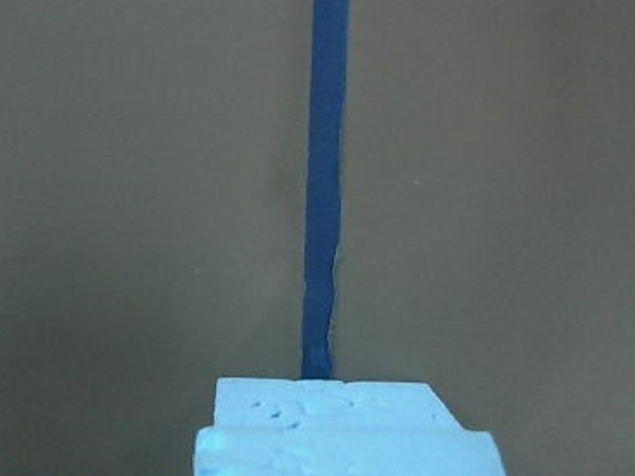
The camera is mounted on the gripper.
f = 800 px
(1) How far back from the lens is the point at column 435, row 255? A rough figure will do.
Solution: 23cm
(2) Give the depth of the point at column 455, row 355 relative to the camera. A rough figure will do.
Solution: 23cm
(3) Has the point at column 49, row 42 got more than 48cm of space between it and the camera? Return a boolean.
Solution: False
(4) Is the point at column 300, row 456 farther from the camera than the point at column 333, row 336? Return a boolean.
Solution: False
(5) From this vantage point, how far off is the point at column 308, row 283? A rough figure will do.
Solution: 23cm
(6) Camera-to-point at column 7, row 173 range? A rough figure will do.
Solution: 22cm
